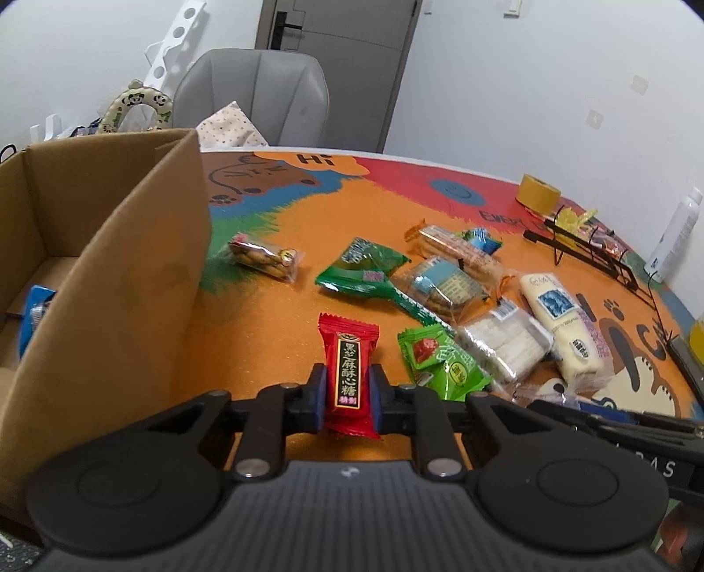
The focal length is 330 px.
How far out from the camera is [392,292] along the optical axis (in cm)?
21.9

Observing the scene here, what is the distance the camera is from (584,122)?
2.245 feet

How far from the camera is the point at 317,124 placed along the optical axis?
84.1cm

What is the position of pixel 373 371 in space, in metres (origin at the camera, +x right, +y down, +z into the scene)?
(0.011, 0.033, 0.137)

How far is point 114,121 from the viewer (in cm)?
105.2

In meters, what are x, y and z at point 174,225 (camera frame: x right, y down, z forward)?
(-0.082, -0.033, 0.137)

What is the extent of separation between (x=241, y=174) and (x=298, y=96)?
2.114 feet

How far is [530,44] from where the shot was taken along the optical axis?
2.552 ft

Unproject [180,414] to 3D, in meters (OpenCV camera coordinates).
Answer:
(-0.046, 0.033, 0.077)

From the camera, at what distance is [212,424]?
2.96 inches

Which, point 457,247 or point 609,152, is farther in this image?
point 609,152

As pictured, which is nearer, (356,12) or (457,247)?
(457,247)

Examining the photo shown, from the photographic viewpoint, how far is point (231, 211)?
0.970 feet

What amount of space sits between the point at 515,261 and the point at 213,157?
41.2 centimetres

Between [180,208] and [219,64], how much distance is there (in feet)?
3.092

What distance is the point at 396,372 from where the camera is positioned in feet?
0.630

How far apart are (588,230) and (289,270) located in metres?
0.519

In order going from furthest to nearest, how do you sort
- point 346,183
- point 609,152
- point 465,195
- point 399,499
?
1. point 609,152
2. point 465,195
3. point 346,183
4. point 399,499

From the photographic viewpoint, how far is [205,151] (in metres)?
0.418

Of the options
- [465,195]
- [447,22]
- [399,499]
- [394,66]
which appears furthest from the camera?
[394,66]

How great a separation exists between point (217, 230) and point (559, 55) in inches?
45.68

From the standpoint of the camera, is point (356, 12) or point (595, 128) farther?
point (356, 12)

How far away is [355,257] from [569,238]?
43.1cm
